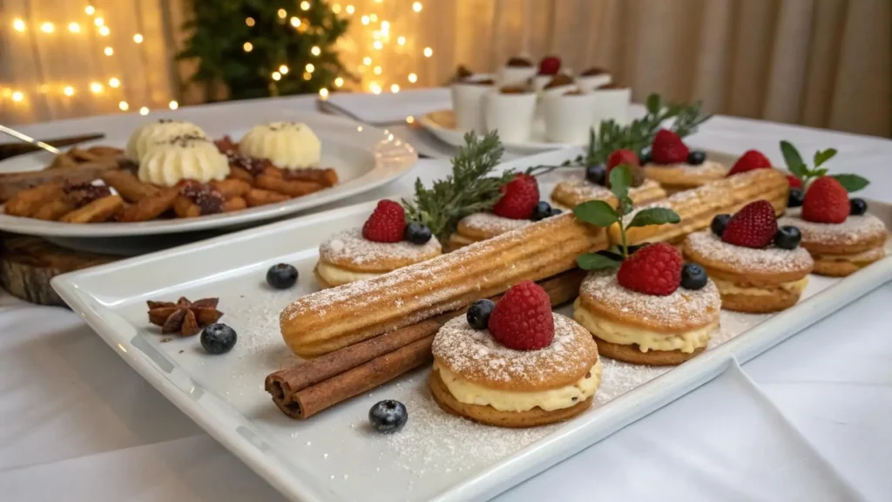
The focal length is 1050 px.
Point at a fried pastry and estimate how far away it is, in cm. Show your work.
Position in the image: (435, 286)
Edges: (282, 334), (600, 229)
Span in pixels = sqrt((600 - 282)^2 + (334 - 229)^2) = 335 px
Actual span: about 13.4 cm
Depth = focal length * actual span / span in pixels = 1050 * 13.4 / 335 = 42.0 cm
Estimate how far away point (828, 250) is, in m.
0.473
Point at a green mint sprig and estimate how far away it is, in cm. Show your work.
Position in the image: (617, 216)
Edges: (584, 269), (631, 172)
Span in pixels = sqrt((631 - 584)^2 + (269 - 172)^2) = 108 px
Actual span: about 4.6 cm
Depth = focal length * actual span / span in pixels = 1050 * 4.6 / 108 = 44.7 cm
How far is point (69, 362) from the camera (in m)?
0.411
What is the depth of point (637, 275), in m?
0.417
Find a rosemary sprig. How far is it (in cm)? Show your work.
Position in the image: (460, 186)
Edges: (423, 223), (502, 146)
Span in pixels = sqrt((502 - 423)^2 + (223 - 146)^2) = 110 px
Actual span: about 5.3 cm
Depth = focal length * actual span / span in pixels = 1050 * 5.3 / 110 = 50.6 cm
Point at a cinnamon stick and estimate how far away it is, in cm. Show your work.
Position in the image: (376, 360)
Edges: (274, 400), (583, 277)
Span in pixels = sqrt((583 - 274)^2 + (400 - 277)^2) = 333 px
Actual span: about 12.0 cm
Depth = focal length * actual span / span in pixels = 1050 * 12.0 / 333 = 37.8 cm
